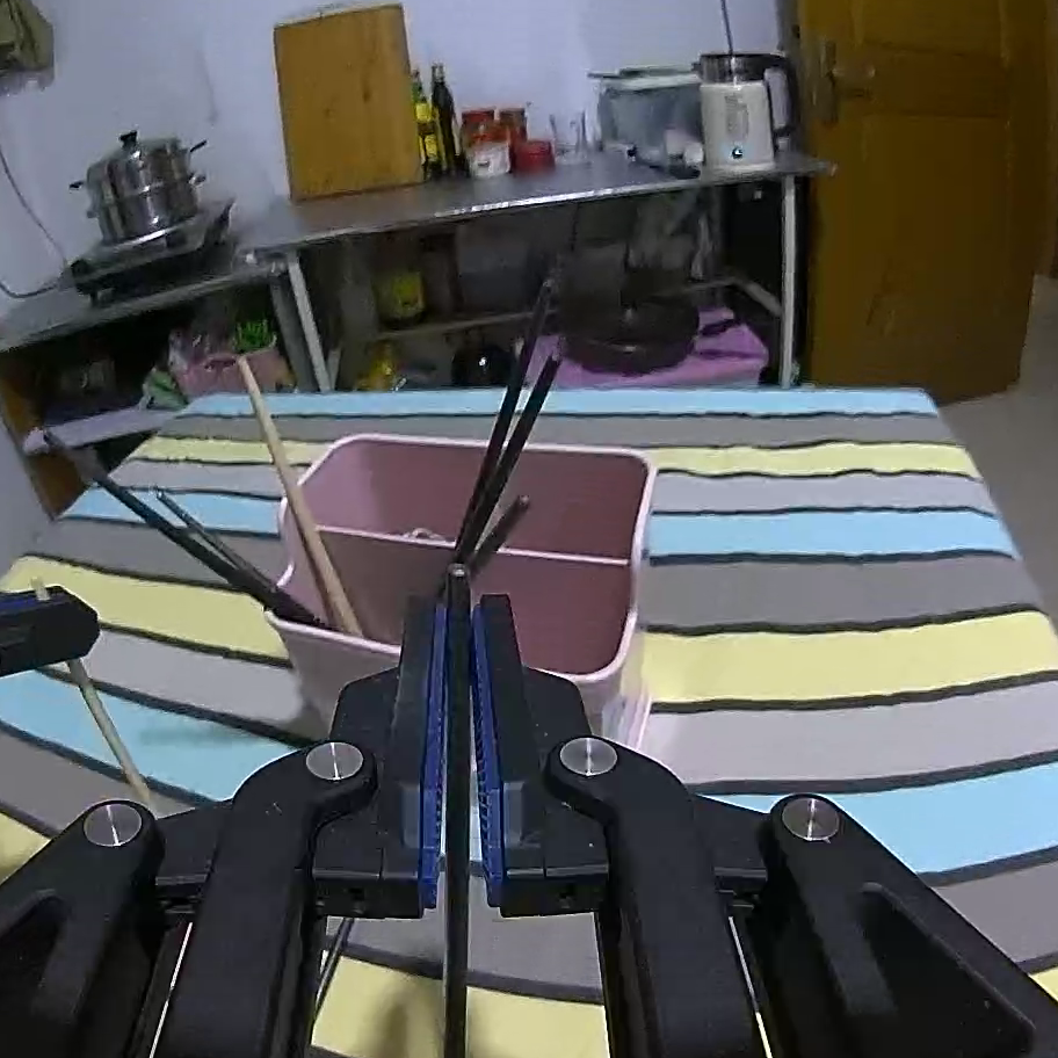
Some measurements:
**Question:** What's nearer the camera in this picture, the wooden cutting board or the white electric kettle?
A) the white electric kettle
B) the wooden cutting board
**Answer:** A

